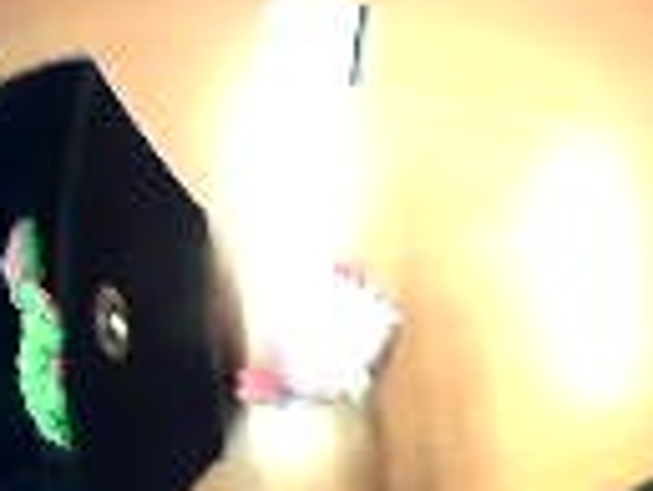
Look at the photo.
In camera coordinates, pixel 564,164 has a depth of 49.2 cm.
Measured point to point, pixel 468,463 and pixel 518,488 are 8.4 cm apart.
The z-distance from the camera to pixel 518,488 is 38.8 cm.
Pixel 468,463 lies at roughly 40.3 cm from the camera.
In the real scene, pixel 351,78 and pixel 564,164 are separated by 34.0 cm, point to point.
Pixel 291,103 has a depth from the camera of 51.6 cm.
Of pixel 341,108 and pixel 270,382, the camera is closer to pixel 270,382.
